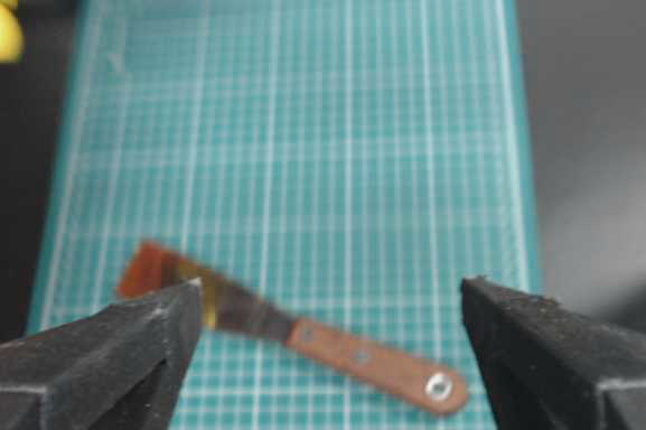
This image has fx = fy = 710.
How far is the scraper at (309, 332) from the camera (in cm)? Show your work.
Actual size ≈ 21.7 cm
Edge pixels: (127, 265), (468, 392)
Size in pixels = √((468 − 127)² + (392 − 265)²) = 364 px
Depth = focal length × actual size / size in pixels = 710 × 21.7 / 364 = 42.3 cm
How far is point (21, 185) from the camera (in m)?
0.471
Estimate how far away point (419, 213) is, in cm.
43.3
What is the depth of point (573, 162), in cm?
43.8
